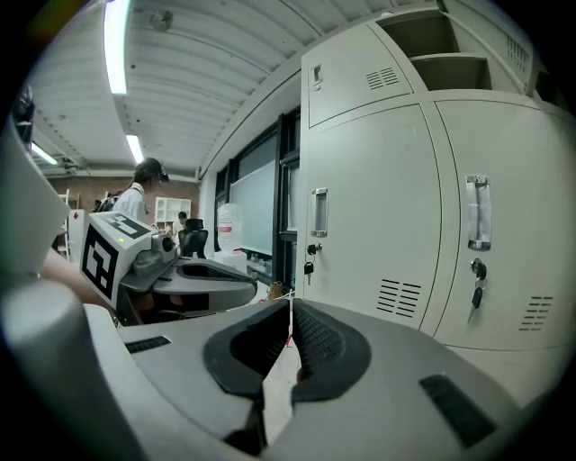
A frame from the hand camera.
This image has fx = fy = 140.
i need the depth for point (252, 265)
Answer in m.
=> About 2.24 meters.
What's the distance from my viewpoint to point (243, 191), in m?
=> About 2.31 meters.
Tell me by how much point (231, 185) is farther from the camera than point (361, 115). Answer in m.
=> About 2.49 meters.
